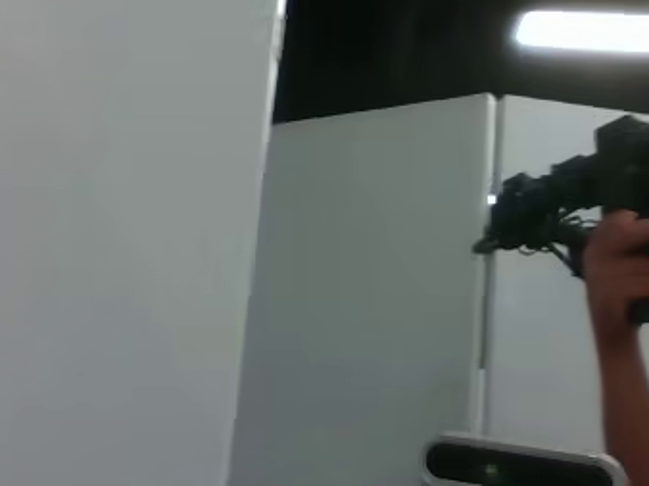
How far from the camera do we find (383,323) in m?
1.42

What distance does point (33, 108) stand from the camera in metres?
0.99

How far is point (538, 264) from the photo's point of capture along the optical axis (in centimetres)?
141.9

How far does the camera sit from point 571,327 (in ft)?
4.56

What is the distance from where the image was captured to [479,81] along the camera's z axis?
4.43 meters

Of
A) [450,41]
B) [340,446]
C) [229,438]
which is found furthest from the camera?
[450,41]

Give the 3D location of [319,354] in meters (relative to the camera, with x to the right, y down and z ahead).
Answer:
(-0.006, 0.137, 1.429)

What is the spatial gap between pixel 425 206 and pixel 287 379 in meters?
0.27

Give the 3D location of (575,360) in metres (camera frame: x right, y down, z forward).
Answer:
(0.288, 0.136, 1.376)

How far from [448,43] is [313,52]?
1.735 feet

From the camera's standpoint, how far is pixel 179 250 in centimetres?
95.7

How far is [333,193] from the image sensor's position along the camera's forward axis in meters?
1.51

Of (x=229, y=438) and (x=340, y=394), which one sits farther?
(x=340, y=394)

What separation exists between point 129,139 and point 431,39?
341.6cm

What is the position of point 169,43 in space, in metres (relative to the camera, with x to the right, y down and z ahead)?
(-0.136, -0.176, 1.024)

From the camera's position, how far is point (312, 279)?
4.827 feet

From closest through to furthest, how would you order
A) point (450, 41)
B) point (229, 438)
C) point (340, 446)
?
point (229, 438), point (340, 446), point (450, 41)

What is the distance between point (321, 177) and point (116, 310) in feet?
2.07

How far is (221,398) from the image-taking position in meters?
0.92

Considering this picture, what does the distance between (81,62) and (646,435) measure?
0.56 meters

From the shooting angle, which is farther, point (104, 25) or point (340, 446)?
point (340, 446)

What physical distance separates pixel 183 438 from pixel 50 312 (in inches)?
5.90
